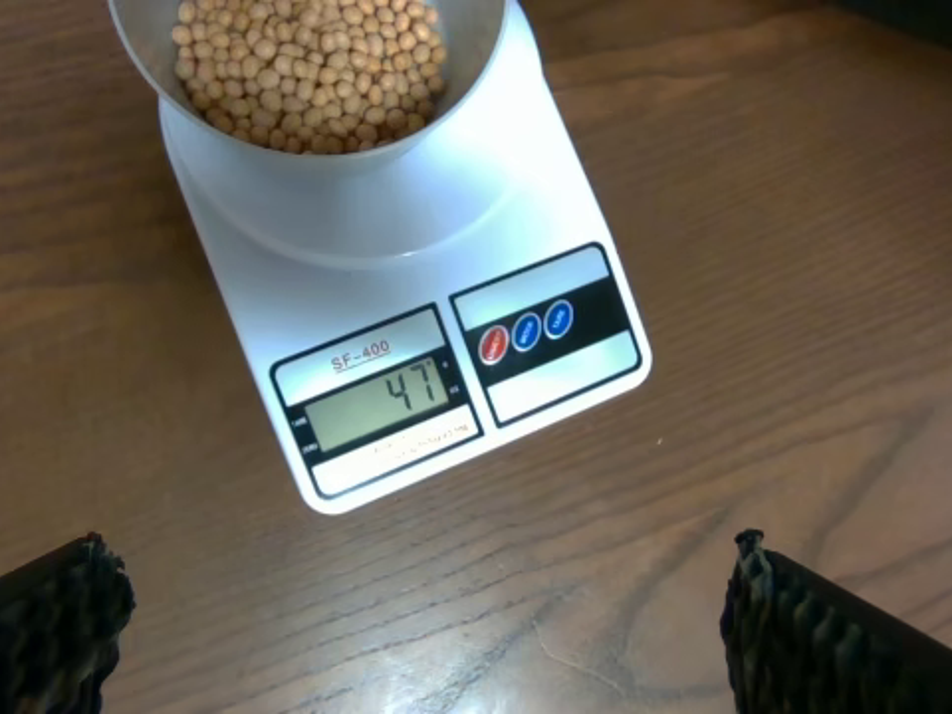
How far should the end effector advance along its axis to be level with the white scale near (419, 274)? Roughly 16.6 cm ahead of the tips.
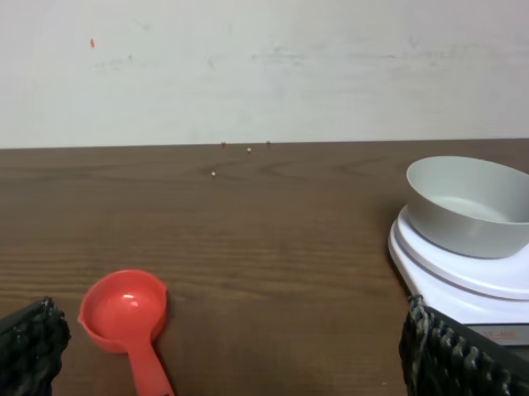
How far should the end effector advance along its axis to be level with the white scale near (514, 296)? Roughly 14.2 cm ahead of the tips.
